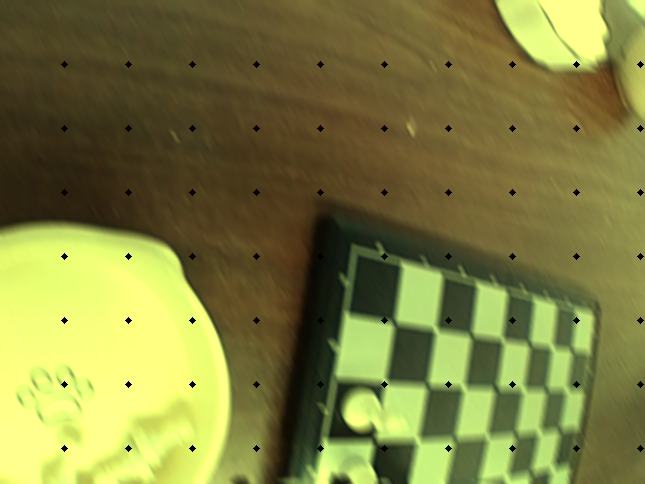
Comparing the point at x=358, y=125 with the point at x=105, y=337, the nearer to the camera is the point at x=105, y=337.
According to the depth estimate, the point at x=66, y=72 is 19.1 cm from the camera.
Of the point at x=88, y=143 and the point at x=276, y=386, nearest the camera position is the point at x=88, y=143.
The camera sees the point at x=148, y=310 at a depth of 19.5 cm.
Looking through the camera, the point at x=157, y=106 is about 21.4 cm away.
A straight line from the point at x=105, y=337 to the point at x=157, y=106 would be 10.5 cm long.
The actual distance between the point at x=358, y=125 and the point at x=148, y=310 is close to 15.2 cm.
